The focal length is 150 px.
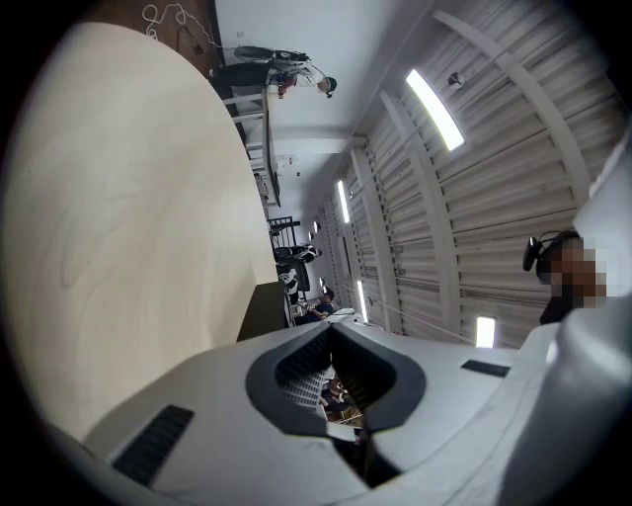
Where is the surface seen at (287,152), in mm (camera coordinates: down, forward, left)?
(-2316, 3227, 974)

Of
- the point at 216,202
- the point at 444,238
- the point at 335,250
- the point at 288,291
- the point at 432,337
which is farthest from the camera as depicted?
the point at 335,250

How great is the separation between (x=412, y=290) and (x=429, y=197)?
1.892 metres

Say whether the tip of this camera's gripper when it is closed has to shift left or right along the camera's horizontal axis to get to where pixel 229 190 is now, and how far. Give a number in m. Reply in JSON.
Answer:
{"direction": "left", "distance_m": 0.217}

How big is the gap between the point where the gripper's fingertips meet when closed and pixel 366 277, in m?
4.651

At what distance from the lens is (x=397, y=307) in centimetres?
319.2

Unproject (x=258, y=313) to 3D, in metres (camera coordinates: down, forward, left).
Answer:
(0.130, 0.259, 0.134)

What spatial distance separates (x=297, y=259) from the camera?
6.063ft

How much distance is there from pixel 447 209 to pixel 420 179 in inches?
22.87

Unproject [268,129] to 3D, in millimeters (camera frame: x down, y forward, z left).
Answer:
(-1267, 1299, 643)

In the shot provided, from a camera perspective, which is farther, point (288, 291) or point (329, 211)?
point (329, 211)

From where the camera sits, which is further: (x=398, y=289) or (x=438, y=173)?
(x=398, y=289)

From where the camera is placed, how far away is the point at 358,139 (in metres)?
3.124

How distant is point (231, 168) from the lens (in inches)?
11.30

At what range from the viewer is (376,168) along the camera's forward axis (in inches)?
123.61

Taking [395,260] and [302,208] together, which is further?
[302,208]

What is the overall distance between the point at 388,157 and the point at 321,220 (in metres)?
3.011

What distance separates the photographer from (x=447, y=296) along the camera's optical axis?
5.462 ft

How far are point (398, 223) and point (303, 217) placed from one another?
3.280 meters

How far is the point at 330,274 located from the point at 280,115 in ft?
14.885

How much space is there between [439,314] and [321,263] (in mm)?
3630

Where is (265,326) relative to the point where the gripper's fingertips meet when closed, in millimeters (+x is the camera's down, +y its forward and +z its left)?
(84, 116, 115)

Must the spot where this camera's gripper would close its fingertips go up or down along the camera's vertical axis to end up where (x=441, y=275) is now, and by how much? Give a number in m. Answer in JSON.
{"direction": "down", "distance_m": 0.340}

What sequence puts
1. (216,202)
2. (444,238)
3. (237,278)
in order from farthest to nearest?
(444,238), (237,278), (216,202)

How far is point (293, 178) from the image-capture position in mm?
4249

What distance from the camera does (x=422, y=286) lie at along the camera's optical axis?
2.473 m

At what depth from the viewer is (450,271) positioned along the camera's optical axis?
5.574 feet
